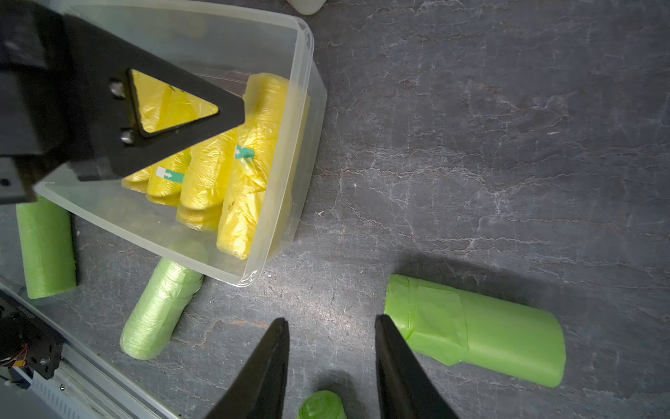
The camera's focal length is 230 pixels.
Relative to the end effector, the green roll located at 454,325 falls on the right.
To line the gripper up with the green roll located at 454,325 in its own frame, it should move 0.097 meters right and 0.074 meters down.
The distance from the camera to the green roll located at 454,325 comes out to 0.183 meters.
